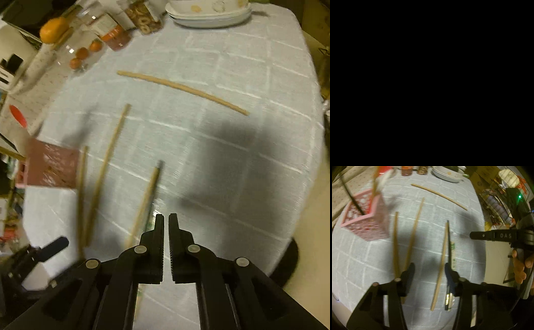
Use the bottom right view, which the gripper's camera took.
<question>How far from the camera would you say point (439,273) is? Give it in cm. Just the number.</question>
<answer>17.3</answer>
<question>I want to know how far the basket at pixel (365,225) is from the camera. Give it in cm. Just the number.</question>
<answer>9.0</answer>
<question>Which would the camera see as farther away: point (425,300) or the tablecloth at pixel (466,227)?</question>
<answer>tablecloth at pixel (466,227)</answer>
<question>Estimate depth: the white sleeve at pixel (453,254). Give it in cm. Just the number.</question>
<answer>19.1</answer>
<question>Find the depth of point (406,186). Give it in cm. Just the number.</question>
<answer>22.3</answer>
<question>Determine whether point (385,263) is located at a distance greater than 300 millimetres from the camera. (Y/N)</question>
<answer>N</answer>
